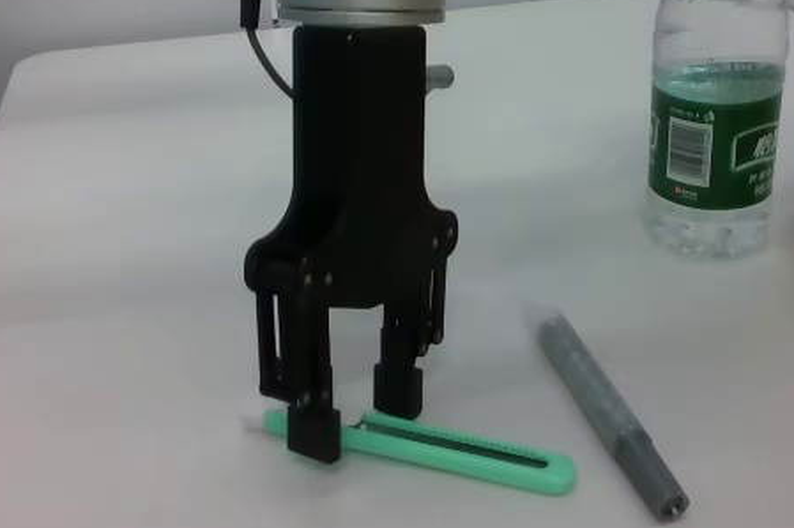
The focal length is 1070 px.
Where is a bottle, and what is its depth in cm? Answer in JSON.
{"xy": [715, 87], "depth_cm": 48.1}
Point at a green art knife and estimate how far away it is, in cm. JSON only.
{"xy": [465, 454], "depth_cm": 38.4}
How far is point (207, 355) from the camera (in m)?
0.46
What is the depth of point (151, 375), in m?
0.45
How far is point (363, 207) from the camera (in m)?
0.35
